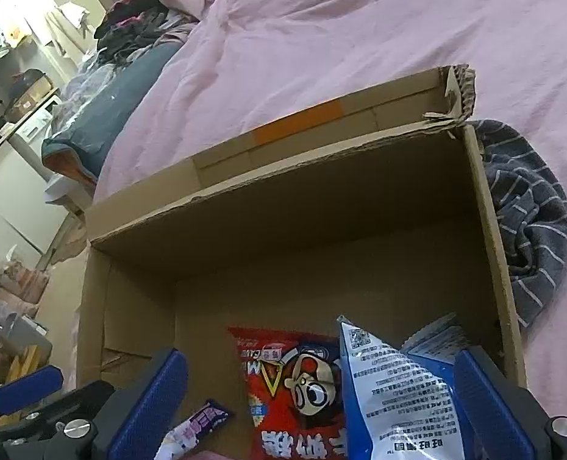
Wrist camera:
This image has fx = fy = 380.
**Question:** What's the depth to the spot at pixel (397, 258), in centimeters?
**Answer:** 24.8 cm

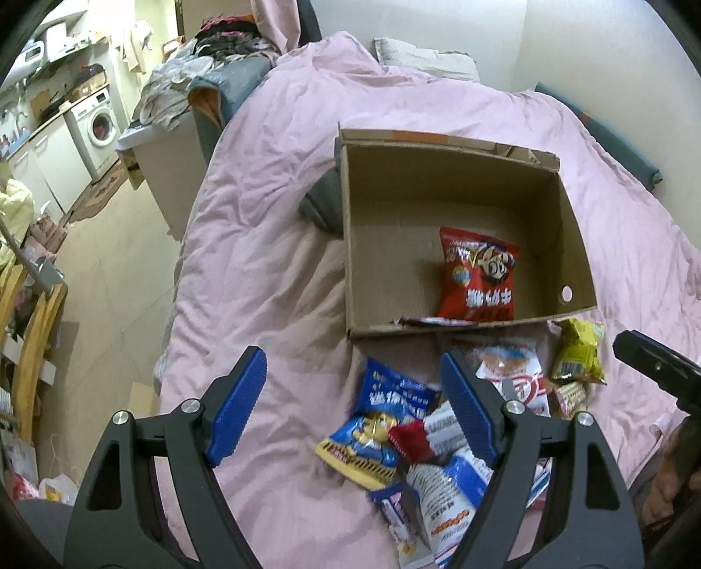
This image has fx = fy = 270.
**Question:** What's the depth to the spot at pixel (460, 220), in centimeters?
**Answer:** 33.6 cm

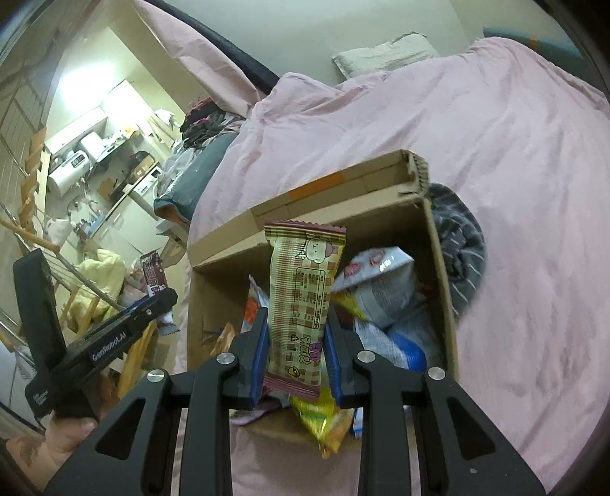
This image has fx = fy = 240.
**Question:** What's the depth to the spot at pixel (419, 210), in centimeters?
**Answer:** 16.3 cm

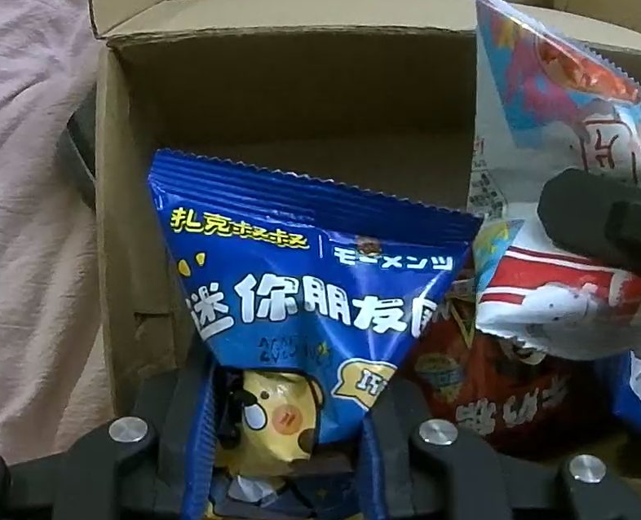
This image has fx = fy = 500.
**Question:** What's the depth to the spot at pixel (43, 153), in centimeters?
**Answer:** 25.8 cm

